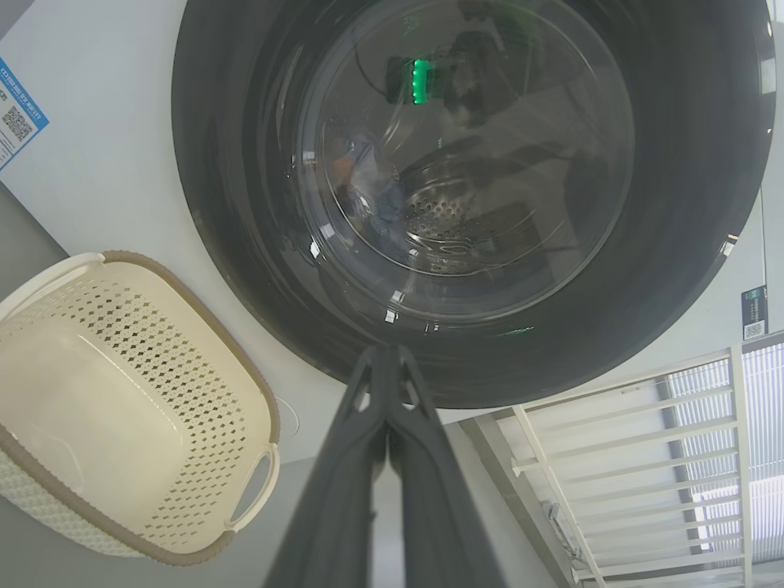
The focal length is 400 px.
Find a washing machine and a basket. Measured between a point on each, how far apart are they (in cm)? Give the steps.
Washing machine: at (468, 180), depth ≈ 37.8 cm
Basket: at (105, 411), depth ≈ 45.6 cm
Gap across the image ≈ 47.9 cm
Depth gap = 45.6 - 37.8 = 7.8 cm
Straight-line distance = √(gap across the image² + depth gap²) = √(47.9² + 7.8²) = 48.5 cm
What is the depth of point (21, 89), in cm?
36.8
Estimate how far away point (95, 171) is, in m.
0.402
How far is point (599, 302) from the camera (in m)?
0.368
